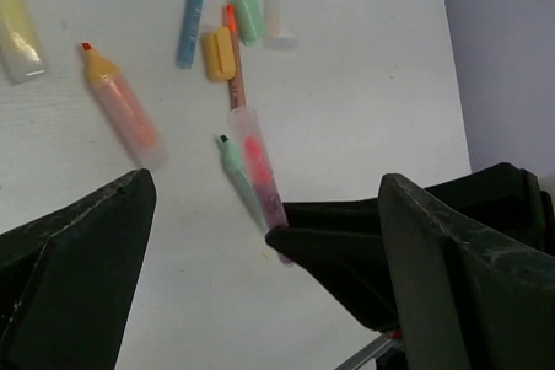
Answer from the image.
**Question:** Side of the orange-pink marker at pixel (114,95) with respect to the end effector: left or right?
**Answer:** Left.

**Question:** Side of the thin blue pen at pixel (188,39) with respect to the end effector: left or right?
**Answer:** Left.

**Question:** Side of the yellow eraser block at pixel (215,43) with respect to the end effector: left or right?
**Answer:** Left.

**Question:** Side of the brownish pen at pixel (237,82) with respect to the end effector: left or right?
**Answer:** Left.

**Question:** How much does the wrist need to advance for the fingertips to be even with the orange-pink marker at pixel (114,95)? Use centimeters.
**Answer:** 15.4 centimeters.

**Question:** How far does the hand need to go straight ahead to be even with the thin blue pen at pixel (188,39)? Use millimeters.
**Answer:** 227 millimeters.

